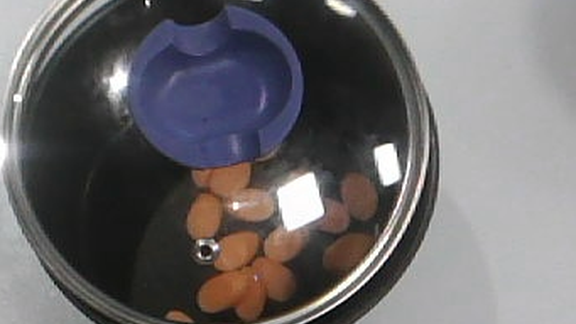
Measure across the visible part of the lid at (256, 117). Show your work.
Physical span ≈ 17.0 cm
Endpoints: (26, 232), (401, 45)
Span in the image = sqrt((401 - 26)^2 + (232 - 45)^2) = 419 px
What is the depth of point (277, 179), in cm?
39.4
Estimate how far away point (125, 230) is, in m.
0.40
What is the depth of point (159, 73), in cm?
28.9
